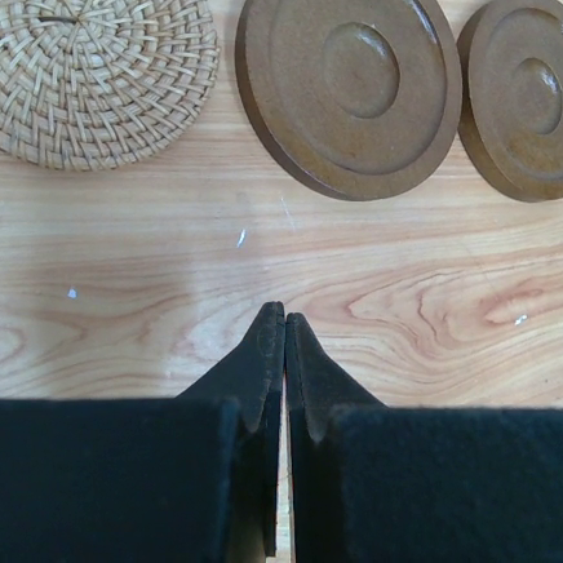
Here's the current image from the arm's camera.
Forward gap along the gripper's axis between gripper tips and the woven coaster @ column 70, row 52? 75 millimeters
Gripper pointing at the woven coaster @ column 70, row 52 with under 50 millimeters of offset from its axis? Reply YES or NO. NO
